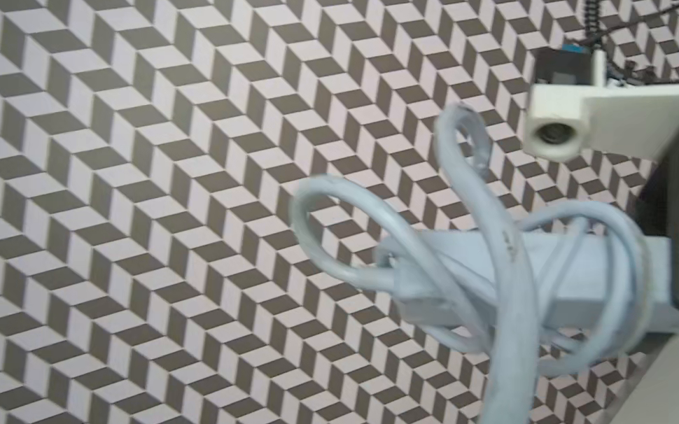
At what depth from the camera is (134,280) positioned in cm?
48.0

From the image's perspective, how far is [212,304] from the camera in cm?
49.4

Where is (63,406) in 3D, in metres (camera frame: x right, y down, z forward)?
(-0.244, 0.167, 0.485)

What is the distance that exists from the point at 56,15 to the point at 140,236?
0.605 feet

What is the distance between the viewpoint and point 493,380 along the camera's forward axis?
0.074 metres

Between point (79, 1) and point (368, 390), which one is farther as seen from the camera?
point (368, 390)

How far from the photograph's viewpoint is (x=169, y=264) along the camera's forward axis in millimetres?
483

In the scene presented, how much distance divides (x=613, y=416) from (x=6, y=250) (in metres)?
0.675

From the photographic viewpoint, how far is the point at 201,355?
0.499m

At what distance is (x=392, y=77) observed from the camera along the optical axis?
49.1cm

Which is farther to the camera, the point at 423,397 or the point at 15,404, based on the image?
the point at 423,397

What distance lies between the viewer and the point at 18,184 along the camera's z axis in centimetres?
45.5

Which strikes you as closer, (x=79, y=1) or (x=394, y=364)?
(x=79, y=1)

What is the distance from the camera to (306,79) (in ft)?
1.575

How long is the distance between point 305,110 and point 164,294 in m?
0.213

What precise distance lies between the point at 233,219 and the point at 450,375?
0.980 ft

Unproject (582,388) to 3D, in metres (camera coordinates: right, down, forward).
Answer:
(0.324, 0.220, 0.574)

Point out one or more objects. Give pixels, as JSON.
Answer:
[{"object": "cord", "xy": [500, 284]}]
